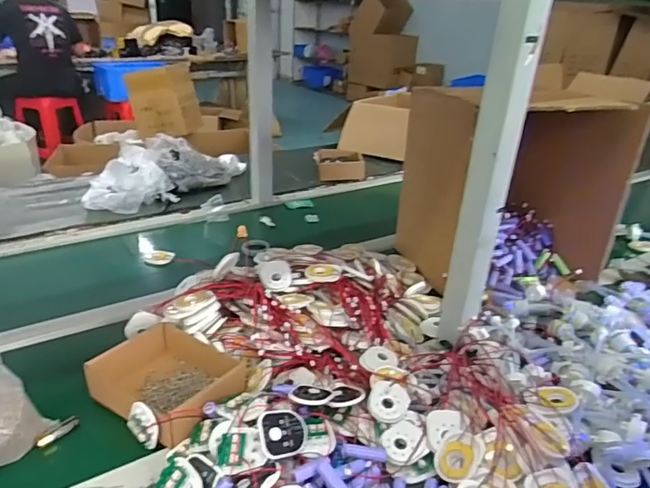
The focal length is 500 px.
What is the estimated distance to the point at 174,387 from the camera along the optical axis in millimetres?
655

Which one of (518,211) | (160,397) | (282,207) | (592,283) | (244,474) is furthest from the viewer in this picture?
(282,207)

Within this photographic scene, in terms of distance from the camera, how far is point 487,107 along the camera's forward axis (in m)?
0.63

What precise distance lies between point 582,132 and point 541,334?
418 mm

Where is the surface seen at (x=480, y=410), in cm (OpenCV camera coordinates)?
(18.4, 19.9, 58.7)

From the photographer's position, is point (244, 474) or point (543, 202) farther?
point (543, 202)

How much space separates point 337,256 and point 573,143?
1.610ft

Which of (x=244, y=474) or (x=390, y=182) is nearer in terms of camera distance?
(x=244, y=474)

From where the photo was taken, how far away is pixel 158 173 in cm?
123.6

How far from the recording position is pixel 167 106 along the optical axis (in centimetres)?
211.4

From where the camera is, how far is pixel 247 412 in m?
0.56

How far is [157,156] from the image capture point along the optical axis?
1343mm

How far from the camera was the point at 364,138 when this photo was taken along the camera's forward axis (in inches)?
61.03

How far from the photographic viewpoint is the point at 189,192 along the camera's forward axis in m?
1.29

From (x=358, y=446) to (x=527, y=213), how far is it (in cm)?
63.2

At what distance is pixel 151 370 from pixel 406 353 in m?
0.37

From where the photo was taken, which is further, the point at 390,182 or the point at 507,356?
the point at 390,182

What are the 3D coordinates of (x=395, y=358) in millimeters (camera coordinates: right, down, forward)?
(96, 160, 684)

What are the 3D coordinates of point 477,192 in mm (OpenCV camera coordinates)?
(200, -66, 669)

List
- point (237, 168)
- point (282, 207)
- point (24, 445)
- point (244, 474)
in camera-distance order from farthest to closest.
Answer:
point (237, 168) → point (282, 207) → point (24, 445) → point (244, 474)

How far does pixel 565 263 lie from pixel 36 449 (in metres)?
0.88

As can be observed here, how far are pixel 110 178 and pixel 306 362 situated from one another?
0.84 m

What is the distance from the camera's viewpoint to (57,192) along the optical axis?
50.36 inches
